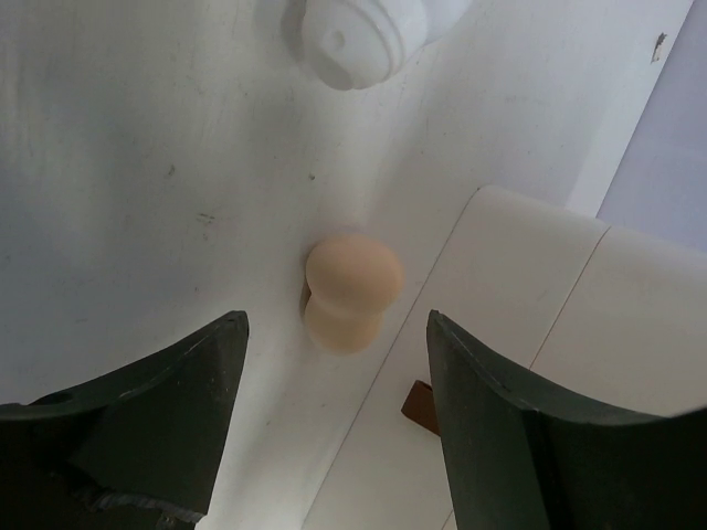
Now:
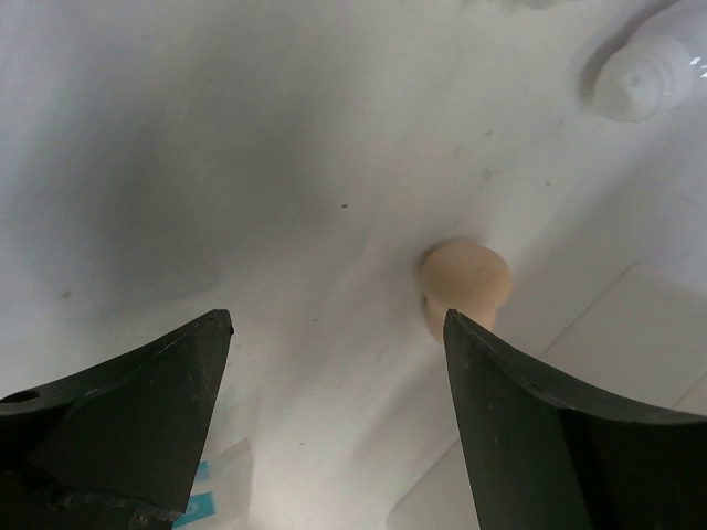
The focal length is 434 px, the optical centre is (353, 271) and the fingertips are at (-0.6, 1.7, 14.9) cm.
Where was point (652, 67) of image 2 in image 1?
[356, 11]
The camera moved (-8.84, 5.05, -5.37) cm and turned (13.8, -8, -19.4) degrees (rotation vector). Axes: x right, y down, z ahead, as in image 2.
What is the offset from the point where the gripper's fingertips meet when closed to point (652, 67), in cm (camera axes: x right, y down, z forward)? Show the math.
Same point in image 1: (356, 11)
Lens distortion: small
Without the rotation = (356, 11) rotated by (-13.8, 8, 19.4) degrees = (476, 155)
Disparity in x = 476 − 652 = -176 px
Pixels from centre = 476 − 353 = 123 px
Depth = (focal length × move right − pixels from centre × move ahead) / disparity = (434 × (-8.84) − 123 × (-5.37)) / (-176) = (-3836.56 − (-660.51)) / (-176) = -3176.05 / (-176) = 18.0 cm
Right of the camera ≈ 12.5 cm
Down from the camera ≈ -8.6 cm
Offset = (right, down, depth) − fingertips = (12.5, -8.6, 18.0) − (-0.6, 1.7, 14.9) = (13.1, -10.3, 3.1) cm
Would closing now pinch that exact spot? no
